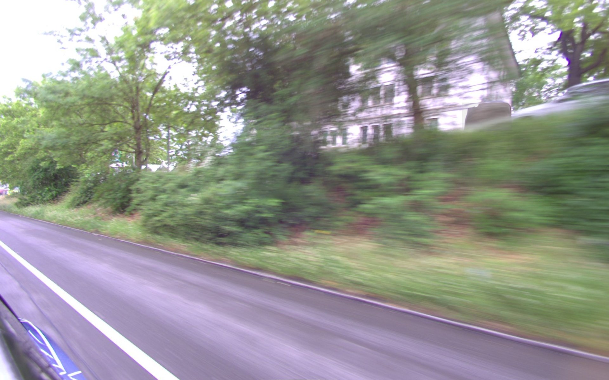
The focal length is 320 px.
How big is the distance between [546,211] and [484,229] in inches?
38.9

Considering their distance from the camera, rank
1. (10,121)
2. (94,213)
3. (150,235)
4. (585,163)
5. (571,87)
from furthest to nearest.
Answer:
(10,121), (94,213), (150,235), (571,87), (585,163)

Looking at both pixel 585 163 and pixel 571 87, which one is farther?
pixel 571 87

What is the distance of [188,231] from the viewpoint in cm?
961

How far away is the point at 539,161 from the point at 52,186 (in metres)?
39.6

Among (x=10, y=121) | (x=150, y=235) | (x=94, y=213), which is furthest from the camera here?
(x=10, y=121)

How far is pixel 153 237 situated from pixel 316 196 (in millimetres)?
6105

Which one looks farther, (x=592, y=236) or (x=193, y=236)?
(x=193, y=236)

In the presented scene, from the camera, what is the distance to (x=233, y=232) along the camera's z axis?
8.59 metres

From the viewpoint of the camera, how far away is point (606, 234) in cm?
477

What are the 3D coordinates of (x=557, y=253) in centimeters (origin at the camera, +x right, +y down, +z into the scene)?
(408, 100, 501)

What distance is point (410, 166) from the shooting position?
21.7 feet

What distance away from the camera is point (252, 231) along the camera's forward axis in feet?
26.0

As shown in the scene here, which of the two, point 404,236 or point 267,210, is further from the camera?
point 267,210

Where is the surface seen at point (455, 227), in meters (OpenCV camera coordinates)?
(3.19, 0.77, 6.48)

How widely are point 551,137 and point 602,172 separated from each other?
123 inches

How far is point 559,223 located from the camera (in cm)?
560

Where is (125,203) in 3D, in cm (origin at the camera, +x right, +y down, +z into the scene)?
(-954, 76, 1729)

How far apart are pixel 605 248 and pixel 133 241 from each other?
41.1 ft

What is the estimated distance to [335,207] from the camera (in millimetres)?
8192

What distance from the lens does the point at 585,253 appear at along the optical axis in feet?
16.1

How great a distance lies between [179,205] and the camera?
981 centimetres

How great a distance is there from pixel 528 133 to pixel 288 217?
7104 mm
